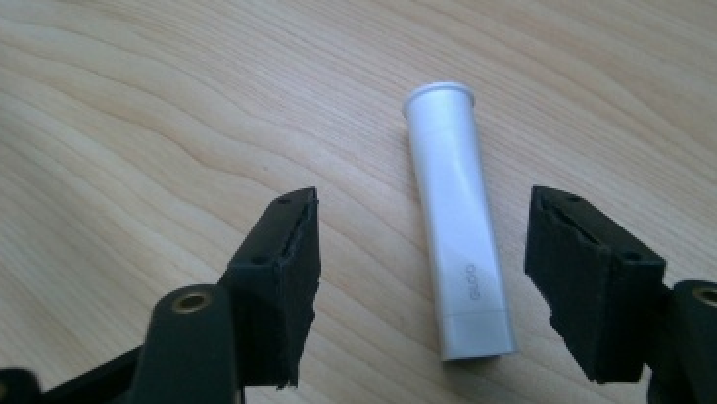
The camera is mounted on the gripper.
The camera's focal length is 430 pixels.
Q: how wide would u say the white tube near (459, 222) is
A: approx. 20 millimetres
Q: How long would the white tube near (459, 222) be if I held it up to a ruler?
A: approx. 88 millimetres
